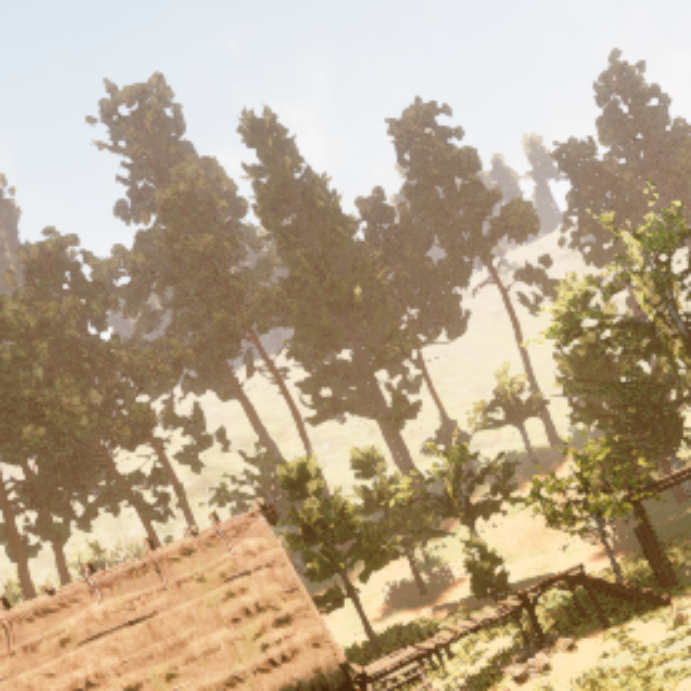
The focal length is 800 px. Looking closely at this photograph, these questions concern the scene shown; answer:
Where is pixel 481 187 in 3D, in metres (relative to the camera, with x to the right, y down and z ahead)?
(10.85, -12.29, 63.11)

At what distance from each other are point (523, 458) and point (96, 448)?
3219 cm

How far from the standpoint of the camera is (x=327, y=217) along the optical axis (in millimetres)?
60052

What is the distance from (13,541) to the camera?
4638 centimetres

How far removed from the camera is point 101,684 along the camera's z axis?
1975 cm

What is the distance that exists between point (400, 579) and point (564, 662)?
87.3 feet

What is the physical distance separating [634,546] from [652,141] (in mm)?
46899

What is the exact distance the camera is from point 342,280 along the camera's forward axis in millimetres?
57123

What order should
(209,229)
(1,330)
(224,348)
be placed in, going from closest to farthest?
(1,330) → (224,348) → (209,229)

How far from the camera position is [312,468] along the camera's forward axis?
3428 cm

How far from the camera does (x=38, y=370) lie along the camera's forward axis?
157ft

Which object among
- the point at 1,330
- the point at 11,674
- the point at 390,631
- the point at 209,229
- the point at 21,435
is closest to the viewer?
the point at 11,674

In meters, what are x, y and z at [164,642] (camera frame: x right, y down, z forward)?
(-4.49, 7.52, 20.35)

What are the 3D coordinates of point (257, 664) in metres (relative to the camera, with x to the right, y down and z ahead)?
(-2.06, 7.74, 19.27)

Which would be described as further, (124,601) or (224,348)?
(224,348)

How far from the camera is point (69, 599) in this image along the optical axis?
22144mm

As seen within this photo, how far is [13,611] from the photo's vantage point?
72.0 feet

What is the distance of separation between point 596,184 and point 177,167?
113 ft

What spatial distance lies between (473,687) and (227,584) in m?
8.24

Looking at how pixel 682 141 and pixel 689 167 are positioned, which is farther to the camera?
pixel 682 141

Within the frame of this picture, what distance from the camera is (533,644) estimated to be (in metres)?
24.0

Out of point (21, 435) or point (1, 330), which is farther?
point (1, 330)

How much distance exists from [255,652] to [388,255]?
155 feet
